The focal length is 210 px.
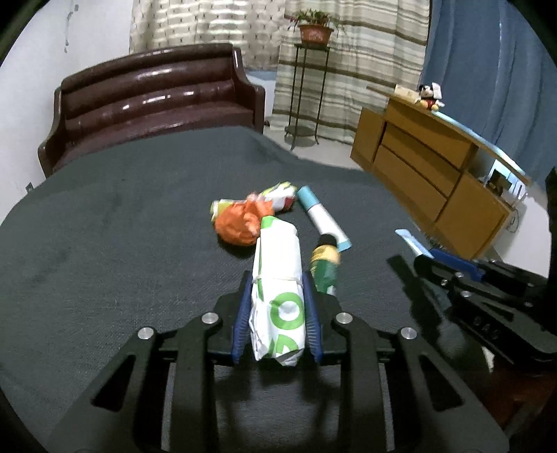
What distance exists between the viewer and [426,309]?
14.9cm

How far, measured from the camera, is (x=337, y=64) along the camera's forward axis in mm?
1490

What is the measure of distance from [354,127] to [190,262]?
209.7 centimetres

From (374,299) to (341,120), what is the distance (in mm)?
2043

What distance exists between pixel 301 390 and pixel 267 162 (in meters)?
0.343

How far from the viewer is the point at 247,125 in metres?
1.556

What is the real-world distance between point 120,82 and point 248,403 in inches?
84.48

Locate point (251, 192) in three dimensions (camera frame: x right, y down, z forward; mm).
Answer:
(-33, -39, 252)

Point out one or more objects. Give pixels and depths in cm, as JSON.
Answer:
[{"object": "dark cloth-covered table", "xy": [104, 227], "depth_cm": 18.6}]

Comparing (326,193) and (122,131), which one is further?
(122,131)

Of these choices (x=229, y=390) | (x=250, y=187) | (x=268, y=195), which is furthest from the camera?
(x=250, y=187)

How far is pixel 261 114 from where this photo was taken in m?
1.547

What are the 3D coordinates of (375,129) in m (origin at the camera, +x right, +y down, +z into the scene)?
(0.696, -0.690, 1.324)

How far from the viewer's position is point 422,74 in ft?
3.579

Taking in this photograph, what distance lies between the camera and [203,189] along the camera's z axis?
0.251 metres

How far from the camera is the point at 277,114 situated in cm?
199.1

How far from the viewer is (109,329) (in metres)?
0.111

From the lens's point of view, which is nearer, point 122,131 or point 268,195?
point 268,195
